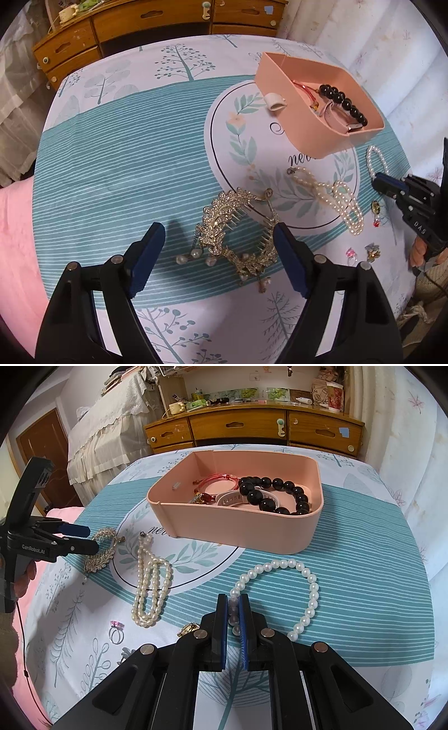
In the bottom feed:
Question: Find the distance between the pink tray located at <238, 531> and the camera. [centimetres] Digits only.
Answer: 14.6

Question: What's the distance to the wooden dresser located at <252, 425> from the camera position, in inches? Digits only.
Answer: 24.3

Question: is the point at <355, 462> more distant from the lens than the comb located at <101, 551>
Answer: yes

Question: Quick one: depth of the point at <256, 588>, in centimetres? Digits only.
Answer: 13.8

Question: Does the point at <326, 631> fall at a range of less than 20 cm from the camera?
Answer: yes

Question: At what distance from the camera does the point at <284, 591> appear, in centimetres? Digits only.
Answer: 13.3

